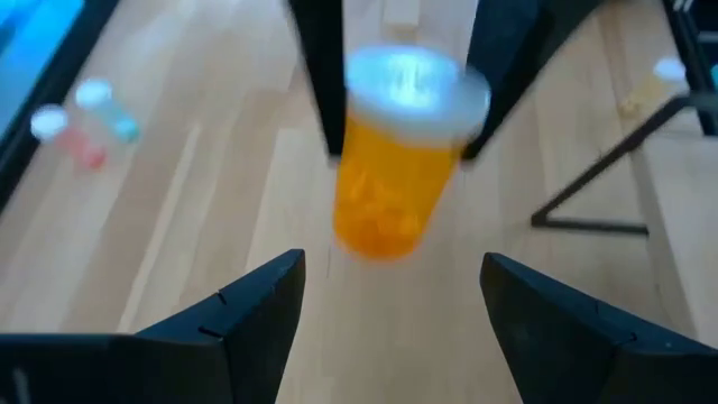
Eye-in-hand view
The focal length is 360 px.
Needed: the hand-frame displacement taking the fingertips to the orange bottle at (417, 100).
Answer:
right by 0.6 cm, then up by 4.8 cm, then forward by 1.0 cm
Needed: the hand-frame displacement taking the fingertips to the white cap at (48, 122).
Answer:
left by 29.7 cm, then up by 1.4 cm, then forward by 23.6 cm
